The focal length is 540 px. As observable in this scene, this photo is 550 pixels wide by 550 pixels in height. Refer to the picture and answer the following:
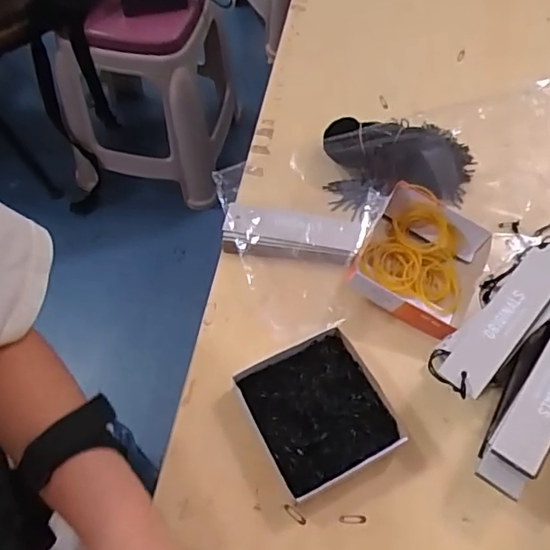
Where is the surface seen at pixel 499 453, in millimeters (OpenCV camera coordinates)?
(152, 121, 369)

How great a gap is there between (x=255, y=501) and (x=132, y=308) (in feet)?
3.142

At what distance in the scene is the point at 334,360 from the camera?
1.445 ft

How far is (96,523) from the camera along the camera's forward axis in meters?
0.322

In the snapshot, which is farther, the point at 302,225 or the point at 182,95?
the point at 182,95

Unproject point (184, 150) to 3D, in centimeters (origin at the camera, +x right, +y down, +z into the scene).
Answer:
(-22.0, -30.2, 131.8)

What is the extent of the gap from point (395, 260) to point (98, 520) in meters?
0.312

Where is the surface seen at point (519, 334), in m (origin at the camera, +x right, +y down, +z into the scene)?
(0.175, 0.043, 0.388)

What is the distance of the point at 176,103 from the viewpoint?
1225mm

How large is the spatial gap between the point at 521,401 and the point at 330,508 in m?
0.157

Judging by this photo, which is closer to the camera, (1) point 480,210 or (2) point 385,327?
(2) point 385,327

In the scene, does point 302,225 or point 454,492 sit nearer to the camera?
point 454,492

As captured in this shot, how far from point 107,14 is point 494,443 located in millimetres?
1118

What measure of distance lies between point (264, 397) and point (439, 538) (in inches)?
6.36

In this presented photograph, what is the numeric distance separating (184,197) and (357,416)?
1.087 meters

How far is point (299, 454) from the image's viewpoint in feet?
1.333

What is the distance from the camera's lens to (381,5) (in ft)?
2.484

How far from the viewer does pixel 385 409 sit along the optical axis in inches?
16.47

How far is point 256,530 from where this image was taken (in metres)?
0.389

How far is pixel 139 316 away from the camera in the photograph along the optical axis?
4.194 ft

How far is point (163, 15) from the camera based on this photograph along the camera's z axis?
1.161 m

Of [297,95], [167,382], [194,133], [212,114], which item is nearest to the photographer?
[297,95]

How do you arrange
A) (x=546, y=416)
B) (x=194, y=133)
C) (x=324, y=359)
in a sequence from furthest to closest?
(x=194, y=133), (x=324, y=359), (x=546, y=416)
